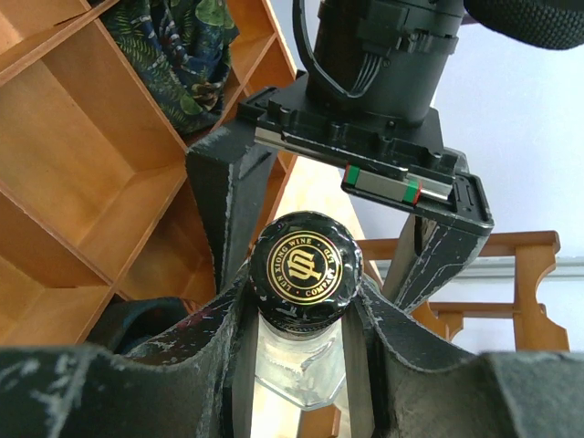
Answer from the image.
What depth would a depth sensor at the camera report for point x=249, y=344? [centimeters] Just the number.
10.9
Tell me how far into the scene point x=95, y=247 sits, measured from the camera. [centimeters] Just the number.
20.3
Distance, point x=95, y=247 to point x=249, y=344? [centimeters] Just the number.
13.0
If I'm looking through this camera, how far away is point x=484, y=138? [centimeters] Just the number.
53.8
